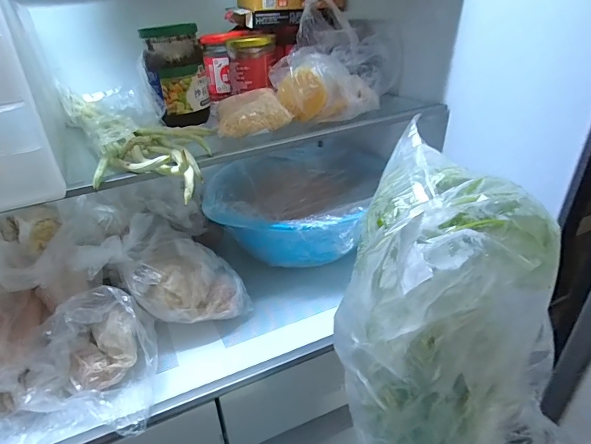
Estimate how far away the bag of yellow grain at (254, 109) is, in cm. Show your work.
Edges: (217, 132), (293, 116)
True size ≈ 9.7 cm
Size in the image = √((293 - 217)² + (132 - 116)²) = 78 px
Focal length ≈ 370 px
Distance = focal length · true size / size in the image = 370 · 9.7 / 78 = 46.0 cm
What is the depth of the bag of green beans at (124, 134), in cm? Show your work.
Edges: (55, 80), (189, 200)
True size ≈ 21.5 cm
Size in the image = √((189 - 55)² + (200 - 80)²) = 180 px
Distance = focal length · true size / size in the image = 370 · 21.5 / 180 = 44.2 cm
